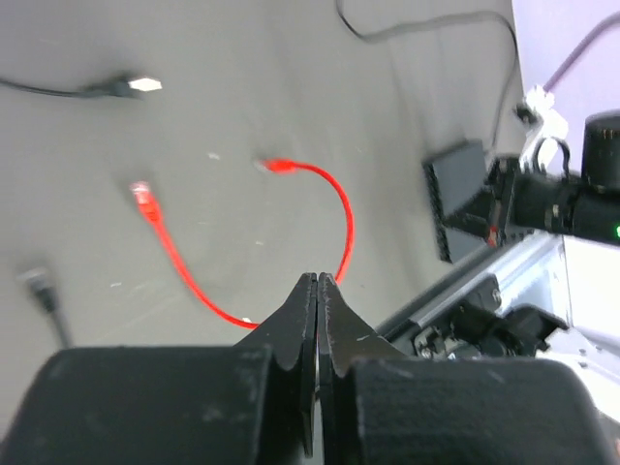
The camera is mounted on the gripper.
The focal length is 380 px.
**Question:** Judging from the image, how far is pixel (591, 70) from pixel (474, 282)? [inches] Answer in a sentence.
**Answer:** From pixel (591, 70) to pixel (474, 282) it is 14.5 inches.

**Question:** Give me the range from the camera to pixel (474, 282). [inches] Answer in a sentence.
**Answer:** The camera is separated from pixel (474, 282) by 24.7 inches.

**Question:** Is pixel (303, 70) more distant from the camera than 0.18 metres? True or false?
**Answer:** True.

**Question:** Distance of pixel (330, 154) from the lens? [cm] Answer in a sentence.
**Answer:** The estimated depth of pixel (330, 154) from the camera is 45.1 centimetres.

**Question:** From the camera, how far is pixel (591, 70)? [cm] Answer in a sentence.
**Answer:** Looking through the camera, pixel (591, 70) is about 56.9 centimetres away.

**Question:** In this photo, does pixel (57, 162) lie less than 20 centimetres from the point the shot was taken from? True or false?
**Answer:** False.

